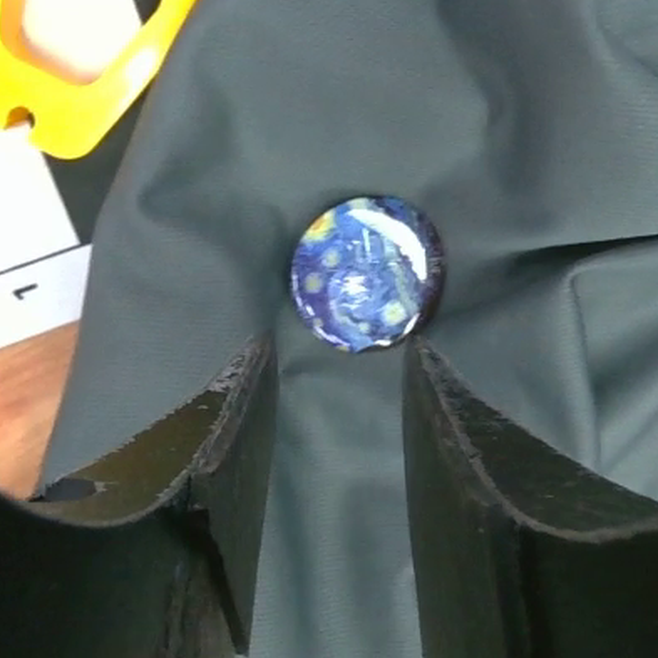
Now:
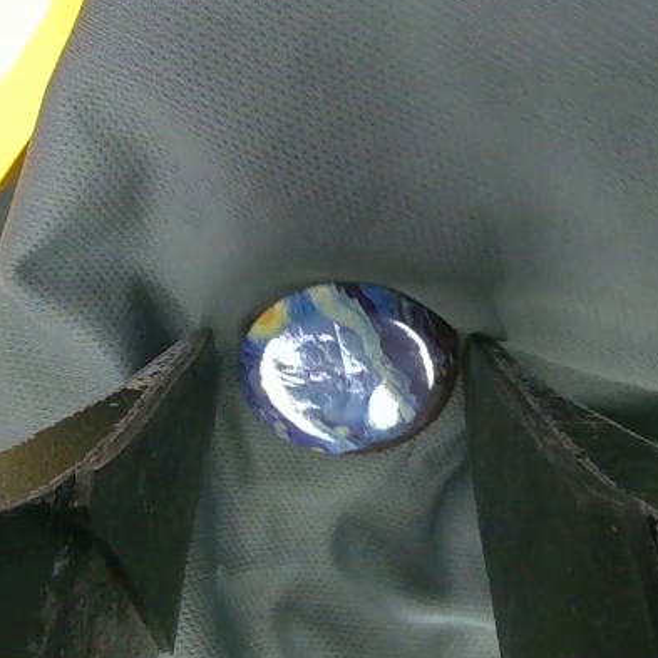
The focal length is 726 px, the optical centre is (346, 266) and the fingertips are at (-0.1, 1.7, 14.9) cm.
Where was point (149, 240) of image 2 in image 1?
[232, 169]
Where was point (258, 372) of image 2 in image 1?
[307, 272]
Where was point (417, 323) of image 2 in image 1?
[421, 228]
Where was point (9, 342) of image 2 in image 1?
[121, 263]
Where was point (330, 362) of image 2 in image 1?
[359, 262]
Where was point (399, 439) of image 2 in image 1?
[405, 334]
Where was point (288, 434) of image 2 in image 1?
[324, 330]
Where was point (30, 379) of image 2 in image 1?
[137, 294]
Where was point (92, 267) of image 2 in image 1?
[192, 193]
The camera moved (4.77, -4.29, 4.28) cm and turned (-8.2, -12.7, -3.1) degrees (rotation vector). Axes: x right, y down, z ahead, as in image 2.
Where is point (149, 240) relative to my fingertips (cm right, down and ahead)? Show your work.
In image 1: (232, 169)
Lens distortion: small
Without the rotation = (232, 169) rotated by (8.2, 12.7, 3.1) degrees = (402, 60)
Disparity in x = 402 - 149 = 253 px
Pixels from centre = 402 - 346 = 56 px
Depth = (focal length * move right - pixels from centre * move ahead) / disparity = (726 * 4.77 - 56 * 4.28) / 253 = (3463.02 - 239.68) / 253 = 3223.34 / 253 = 12.7 cm
Right of the camera = (x - centre x) * depth / focal length = (149 - 346) * 12.7 / 726 = -3.4 cm
Down from the camera = (y - centre y) * depth / focal length = (240 - 266) * 12.7 / 726 = -0.5 cm
Offset = (right, down, depth) - fingertips = (-3.4, -0.5, 12.7) - (-0.1, 1.7, 14.9) = (-3.3, -2.2, -2.2) cm
Between the fingers? no
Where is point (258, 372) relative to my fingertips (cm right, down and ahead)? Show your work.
In image 1: (307, 272)
Lens distortion: small
Without the rotation = (307, 272) rotated by (8.2, 12.7, 3.1) degrees = (472, 169)
Disparity in x = 472 - 258 = 214 px
Pixels from centre = 472 - 346 = 126 px
Depth = (focal length * move right - pixels from centre * move ahead) / disparity = (726 * 4.77 - 126 * 4.28) / 214 = (3463.02 - 539.28) / 214 = 2923.74 / 214 = 13.7 cm
Right of the camera = (x - centre x) * depth / focal length = (258 - 346) * 13.7 / 726 = -1.7 cm
Down from the camera = (y - centre y) * depth / focal length = (372 - 266) * 13.7 / 726 = 2.0 cm
Offset = (right, down, depth) - fingertips = (-1.7, 2.0, 13.7) - (-0.1, 1.7, 14.9) = (-1.6, 0.3, -1.2) cm
Between the fingers? yes
